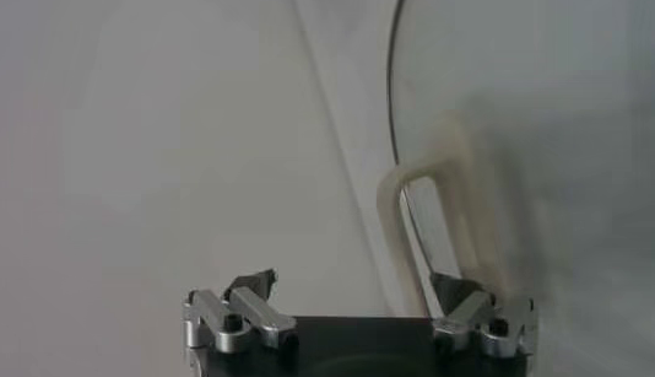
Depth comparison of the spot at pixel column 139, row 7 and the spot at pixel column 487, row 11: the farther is the spot at pixel column 139, row 7.
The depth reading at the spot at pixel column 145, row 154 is 501 mm.
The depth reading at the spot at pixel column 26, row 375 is 503 mm.
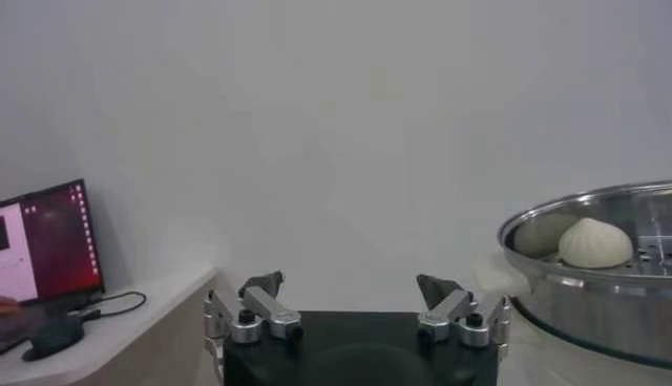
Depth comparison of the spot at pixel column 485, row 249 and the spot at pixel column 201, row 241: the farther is the spot at pixel column 201, row 241.
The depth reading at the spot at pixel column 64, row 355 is 465 mm.
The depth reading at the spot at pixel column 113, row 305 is 625 mm.
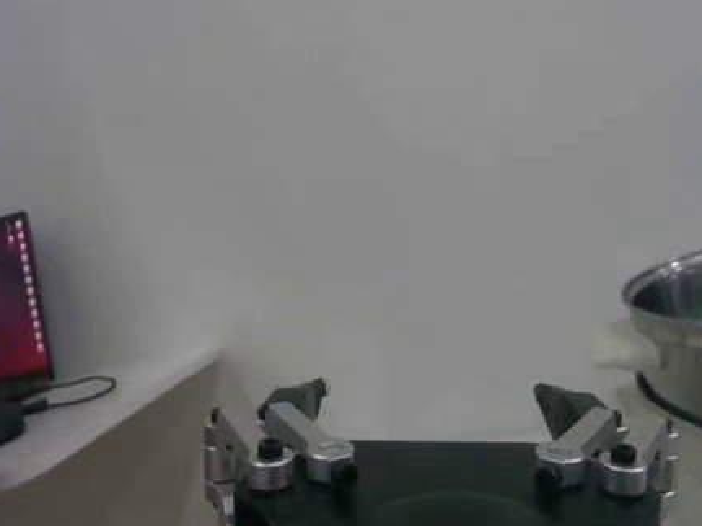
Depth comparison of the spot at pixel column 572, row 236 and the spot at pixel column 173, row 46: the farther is the spot at pixel column 173, row 46.
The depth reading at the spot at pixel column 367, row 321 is 748 mm.
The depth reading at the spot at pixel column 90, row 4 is 797 mm.
